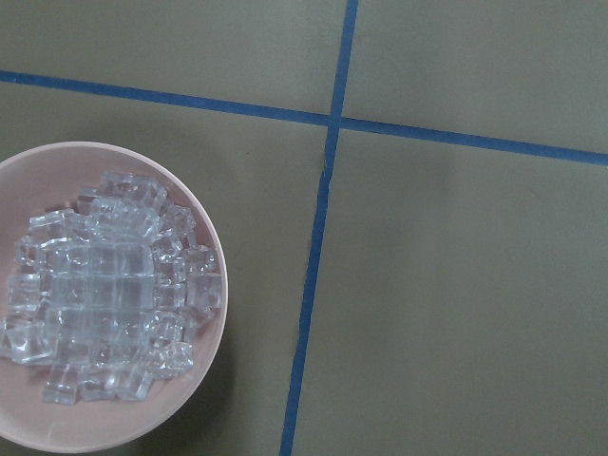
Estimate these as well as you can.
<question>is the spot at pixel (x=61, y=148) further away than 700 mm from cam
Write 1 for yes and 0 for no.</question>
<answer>0</answer>
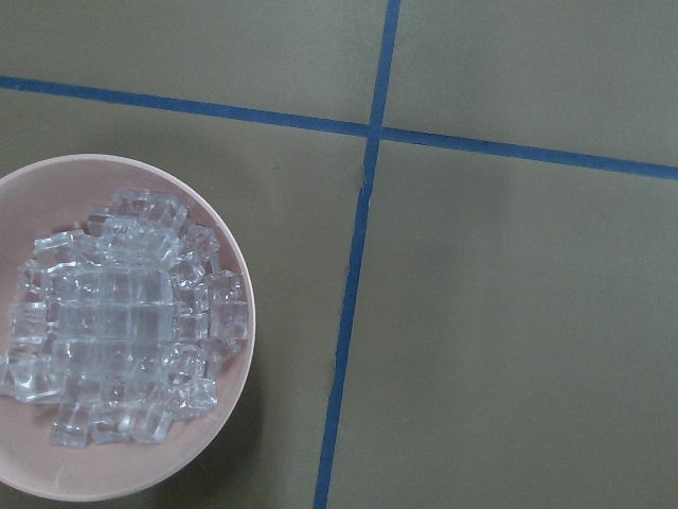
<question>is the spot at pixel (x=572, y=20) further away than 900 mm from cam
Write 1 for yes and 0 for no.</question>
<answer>0</answer>
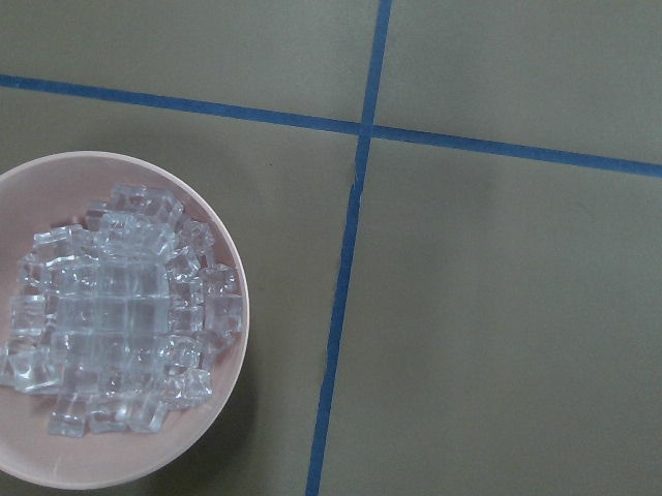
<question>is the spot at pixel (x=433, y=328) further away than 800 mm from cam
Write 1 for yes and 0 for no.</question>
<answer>0</answer>
